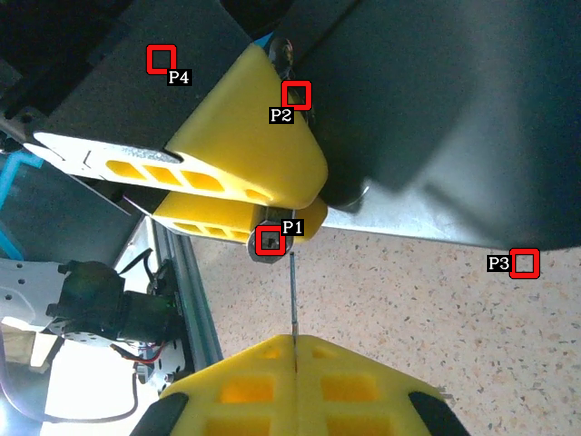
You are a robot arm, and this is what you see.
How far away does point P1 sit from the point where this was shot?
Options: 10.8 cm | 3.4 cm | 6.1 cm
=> 10.8 cm
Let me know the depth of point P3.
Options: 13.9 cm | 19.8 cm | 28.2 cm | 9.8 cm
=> 19.8 cm
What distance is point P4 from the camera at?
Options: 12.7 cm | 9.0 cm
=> 9.0 cm
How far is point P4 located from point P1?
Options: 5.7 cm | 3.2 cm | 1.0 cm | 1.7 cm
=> 5.7 cm
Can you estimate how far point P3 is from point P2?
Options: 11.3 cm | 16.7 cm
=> 16.7 cm
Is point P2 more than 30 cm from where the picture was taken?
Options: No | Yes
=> No
